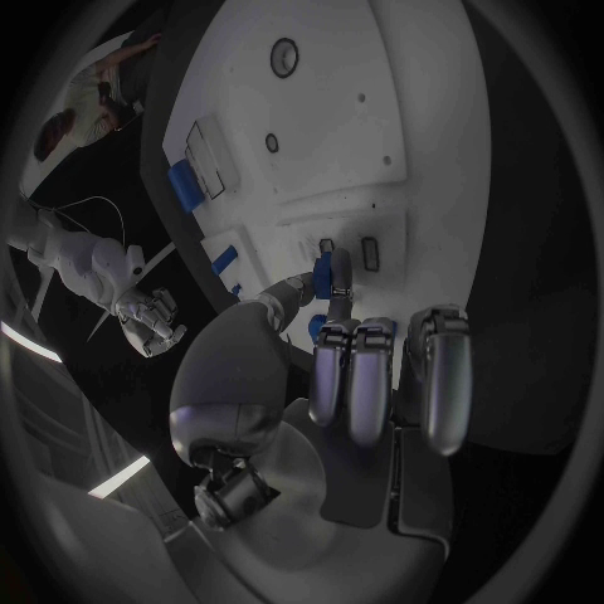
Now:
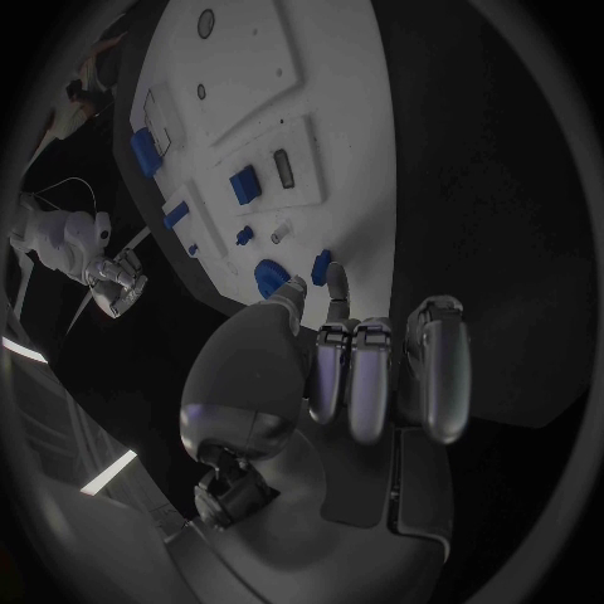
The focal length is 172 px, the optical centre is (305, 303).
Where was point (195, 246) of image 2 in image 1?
[239, 286]
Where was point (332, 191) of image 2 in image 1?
[413, 280]
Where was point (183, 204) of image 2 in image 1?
[231, 249]
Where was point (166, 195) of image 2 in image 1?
[207, 231]
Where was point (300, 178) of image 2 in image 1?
[386, 266]
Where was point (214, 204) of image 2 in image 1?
[269, 256]
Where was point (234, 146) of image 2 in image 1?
[307, 210]
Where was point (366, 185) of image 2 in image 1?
[445, 282]
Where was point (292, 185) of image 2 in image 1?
[376, 270]
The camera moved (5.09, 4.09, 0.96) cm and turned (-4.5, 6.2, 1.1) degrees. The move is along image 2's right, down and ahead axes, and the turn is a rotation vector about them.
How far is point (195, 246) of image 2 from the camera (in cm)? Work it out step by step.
In image 1: (239, 286)
Lens distortion: too large to triangulate
Depth ≈ 27.2 cm
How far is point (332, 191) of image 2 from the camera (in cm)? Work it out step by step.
In image 1: (413, 280)
Lens distortion: too large to triangulate
Depth ≈ 11.6 cm
